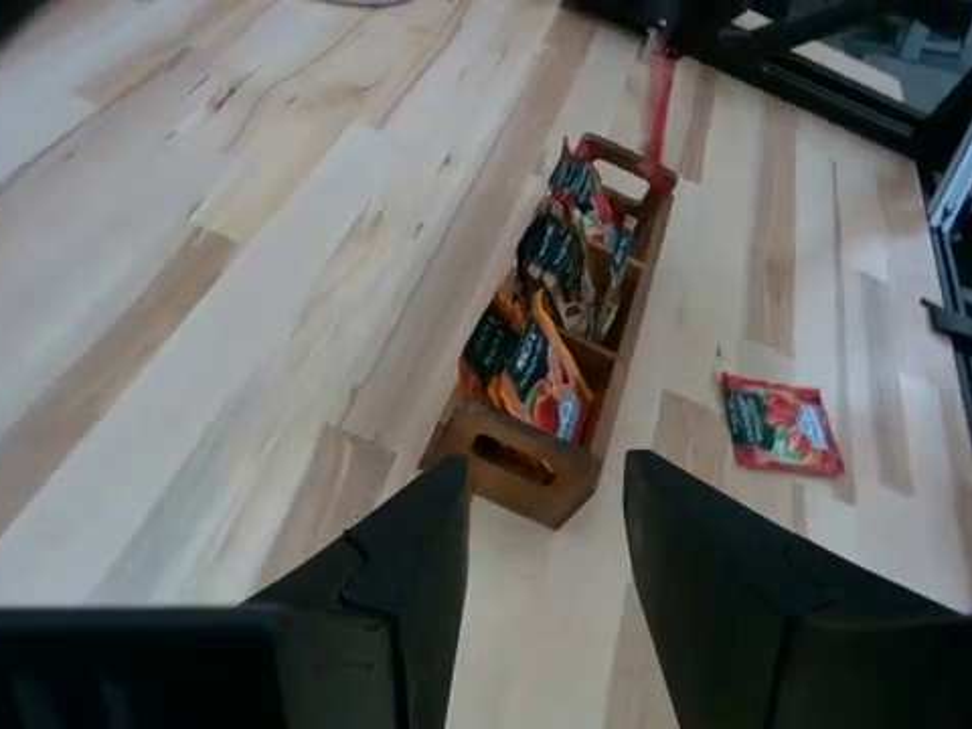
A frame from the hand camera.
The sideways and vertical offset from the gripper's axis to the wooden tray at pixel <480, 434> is 0.6 in left and 2.8 in down.
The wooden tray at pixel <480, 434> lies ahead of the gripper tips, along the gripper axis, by 6.6 in.
